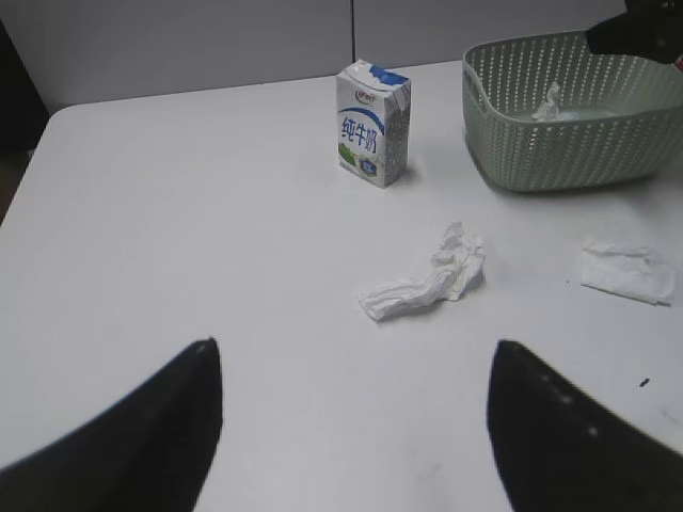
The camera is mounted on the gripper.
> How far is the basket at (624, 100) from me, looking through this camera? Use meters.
I'd say 0.60 m.
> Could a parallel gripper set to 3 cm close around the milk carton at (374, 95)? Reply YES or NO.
NO.
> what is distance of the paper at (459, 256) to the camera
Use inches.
The paper at (459, 256) sits about 17 in away.
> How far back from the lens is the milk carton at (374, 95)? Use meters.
Maybe 0.46 m.
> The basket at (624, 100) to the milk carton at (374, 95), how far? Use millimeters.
approx 322 mm
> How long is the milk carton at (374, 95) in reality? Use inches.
About 5 in.
